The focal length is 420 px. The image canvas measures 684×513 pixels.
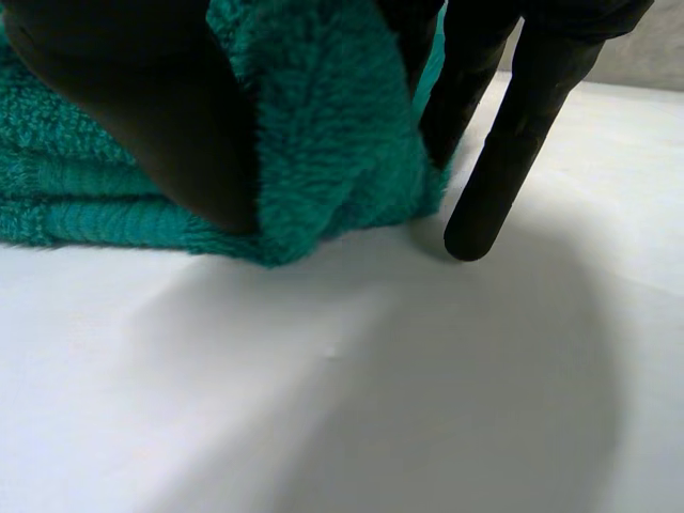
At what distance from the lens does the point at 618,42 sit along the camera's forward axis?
521 mm

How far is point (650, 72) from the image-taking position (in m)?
0.51

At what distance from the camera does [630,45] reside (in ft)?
1.69

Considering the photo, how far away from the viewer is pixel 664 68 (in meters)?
0.50

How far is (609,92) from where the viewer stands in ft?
1.65
